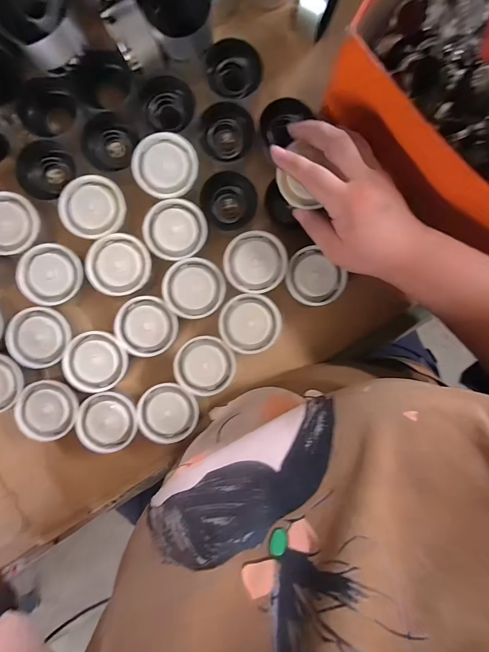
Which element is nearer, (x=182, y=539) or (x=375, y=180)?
(x=182, y=539)

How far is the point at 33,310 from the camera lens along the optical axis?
0.326 metres

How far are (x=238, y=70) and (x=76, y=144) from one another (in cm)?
19.3

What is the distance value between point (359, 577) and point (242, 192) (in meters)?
0.343

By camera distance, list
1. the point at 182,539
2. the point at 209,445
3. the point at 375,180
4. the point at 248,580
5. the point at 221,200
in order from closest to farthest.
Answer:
the point at 248,580
the point at 182,539
the point at 375,180
the point at 209,445
the point at 221,200

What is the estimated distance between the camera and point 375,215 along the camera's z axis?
0.277m

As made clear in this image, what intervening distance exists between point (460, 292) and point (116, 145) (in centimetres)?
38.6

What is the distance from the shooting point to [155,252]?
0.335 meters

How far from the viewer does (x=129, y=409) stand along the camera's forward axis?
0.332m

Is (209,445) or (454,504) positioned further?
(209,445)

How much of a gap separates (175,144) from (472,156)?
32.1 cm

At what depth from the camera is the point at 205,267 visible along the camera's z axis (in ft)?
1.099

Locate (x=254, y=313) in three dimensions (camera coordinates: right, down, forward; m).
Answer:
(0.010, -0.013, 0.331)

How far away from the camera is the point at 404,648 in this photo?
0.137m

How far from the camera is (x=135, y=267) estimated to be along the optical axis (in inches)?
12.93

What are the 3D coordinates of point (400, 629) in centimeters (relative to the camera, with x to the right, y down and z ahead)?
(6.9, 13.3, 14.0)

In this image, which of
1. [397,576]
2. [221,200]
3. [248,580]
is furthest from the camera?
[221,200]

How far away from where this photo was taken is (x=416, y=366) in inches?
17.09

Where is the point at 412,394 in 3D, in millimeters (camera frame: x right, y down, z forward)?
(123, 51, 234)

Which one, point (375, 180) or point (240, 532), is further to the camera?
point (375, 180)

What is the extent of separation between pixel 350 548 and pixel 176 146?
0.364m

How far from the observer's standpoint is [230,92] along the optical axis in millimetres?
359

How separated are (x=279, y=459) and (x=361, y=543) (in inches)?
2.94
